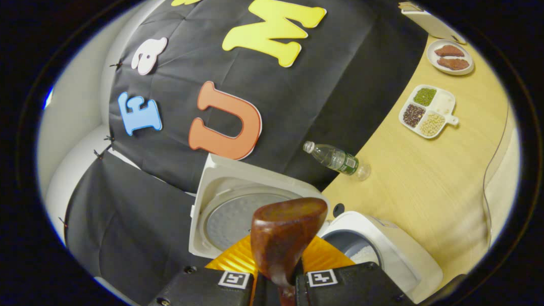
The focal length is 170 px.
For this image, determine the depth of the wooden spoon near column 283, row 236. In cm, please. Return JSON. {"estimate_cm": 6.2}
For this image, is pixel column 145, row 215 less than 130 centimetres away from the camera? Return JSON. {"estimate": true}
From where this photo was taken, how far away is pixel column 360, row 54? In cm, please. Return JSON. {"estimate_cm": 40.1}
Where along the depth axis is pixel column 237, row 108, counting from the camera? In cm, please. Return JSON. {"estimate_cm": 55.7}
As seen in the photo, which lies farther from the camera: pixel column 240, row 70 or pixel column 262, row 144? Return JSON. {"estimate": "pixel column 262, row 144"}
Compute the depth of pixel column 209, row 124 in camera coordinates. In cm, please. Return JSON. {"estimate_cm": 59.8}
